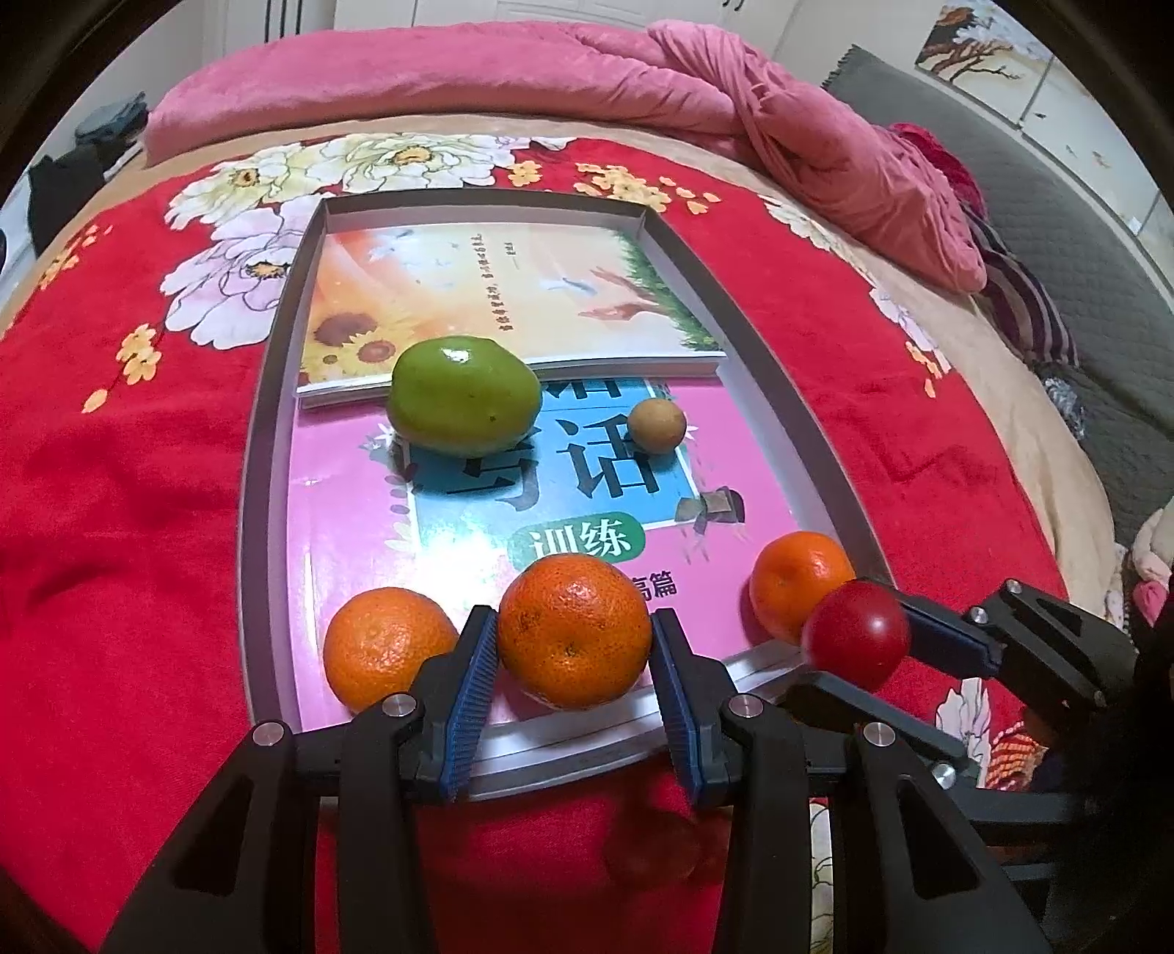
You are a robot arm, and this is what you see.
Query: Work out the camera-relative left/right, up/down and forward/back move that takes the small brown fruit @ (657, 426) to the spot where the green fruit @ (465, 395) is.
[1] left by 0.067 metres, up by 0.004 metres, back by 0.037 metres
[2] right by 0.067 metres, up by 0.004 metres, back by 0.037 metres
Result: 1
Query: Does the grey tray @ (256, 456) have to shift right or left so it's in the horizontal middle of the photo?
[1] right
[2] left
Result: 1
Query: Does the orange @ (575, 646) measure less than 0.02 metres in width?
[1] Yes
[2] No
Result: 2
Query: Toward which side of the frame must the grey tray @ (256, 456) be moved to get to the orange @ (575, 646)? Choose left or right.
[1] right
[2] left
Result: 1
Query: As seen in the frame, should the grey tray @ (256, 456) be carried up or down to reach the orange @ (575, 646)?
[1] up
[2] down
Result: 2
